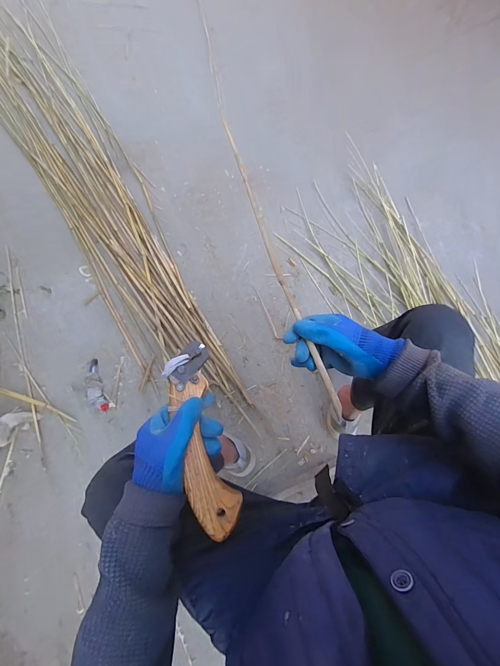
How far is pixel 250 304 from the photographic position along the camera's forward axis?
1.021 meters

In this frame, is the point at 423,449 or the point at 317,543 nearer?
the point at 317,543

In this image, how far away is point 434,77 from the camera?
137.1 cm

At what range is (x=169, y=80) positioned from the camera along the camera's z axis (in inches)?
54.05

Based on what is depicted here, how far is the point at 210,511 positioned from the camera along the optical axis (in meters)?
0.343

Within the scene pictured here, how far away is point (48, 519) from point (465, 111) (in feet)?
6.709

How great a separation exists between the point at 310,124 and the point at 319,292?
90.5 cm

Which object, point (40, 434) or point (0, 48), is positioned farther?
point (0, 48)

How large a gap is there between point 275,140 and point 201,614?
1581 mm

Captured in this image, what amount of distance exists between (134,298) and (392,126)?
1303 millimetres

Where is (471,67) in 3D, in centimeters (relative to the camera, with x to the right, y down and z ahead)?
(94.9, -114.2, 133.5)

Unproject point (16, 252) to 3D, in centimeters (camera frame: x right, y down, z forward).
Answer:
(-81.3, -28.1, 108.2)

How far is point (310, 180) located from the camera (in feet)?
3.837

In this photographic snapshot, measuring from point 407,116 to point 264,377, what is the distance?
1304mm

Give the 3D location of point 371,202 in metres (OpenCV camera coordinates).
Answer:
(0.428, -0.459, 1.092)

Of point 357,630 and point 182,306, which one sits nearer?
point 357,630

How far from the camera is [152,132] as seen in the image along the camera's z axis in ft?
4.111

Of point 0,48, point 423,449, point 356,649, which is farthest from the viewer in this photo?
point 0,48

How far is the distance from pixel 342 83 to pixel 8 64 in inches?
57.34

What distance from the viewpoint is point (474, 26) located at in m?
1.353

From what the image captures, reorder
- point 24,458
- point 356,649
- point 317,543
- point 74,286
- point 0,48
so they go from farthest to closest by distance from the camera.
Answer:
1. point 0,48
2. point 74,286
3. point 24,458
4. point 317,543
5. point 356,649

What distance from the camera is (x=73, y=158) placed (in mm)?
1177

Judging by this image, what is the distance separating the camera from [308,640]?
22.7cm
